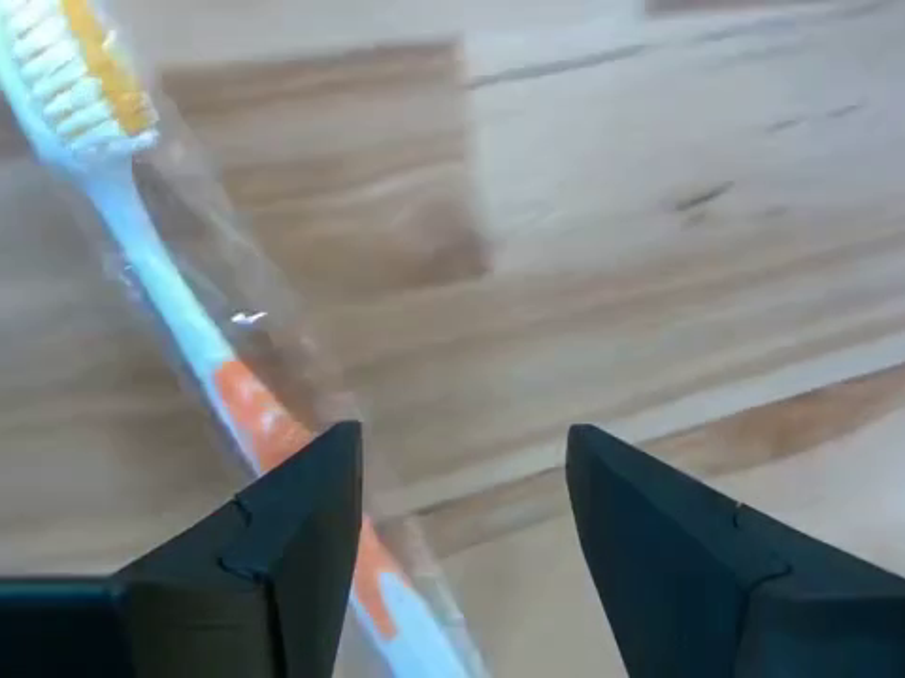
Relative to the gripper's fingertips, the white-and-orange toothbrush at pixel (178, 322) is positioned 4.7 centimeters left, 2.5 centimeters up and 0.4 centimeters back.
